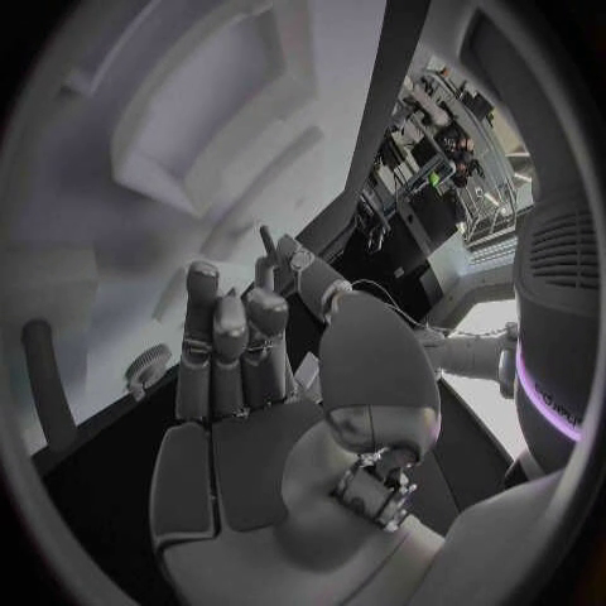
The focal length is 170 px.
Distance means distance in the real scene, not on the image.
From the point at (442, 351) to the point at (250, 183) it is 491 millimetres.
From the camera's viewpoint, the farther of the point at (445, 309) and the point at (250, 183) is the point at (445, 309).
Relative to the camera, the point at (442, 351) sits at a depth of 333 millimetres.
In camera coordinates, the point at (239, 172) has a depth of 83 millimetres.
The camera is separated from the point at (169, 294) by 109 millimetres.
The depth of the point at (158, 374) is 154 millimetres.
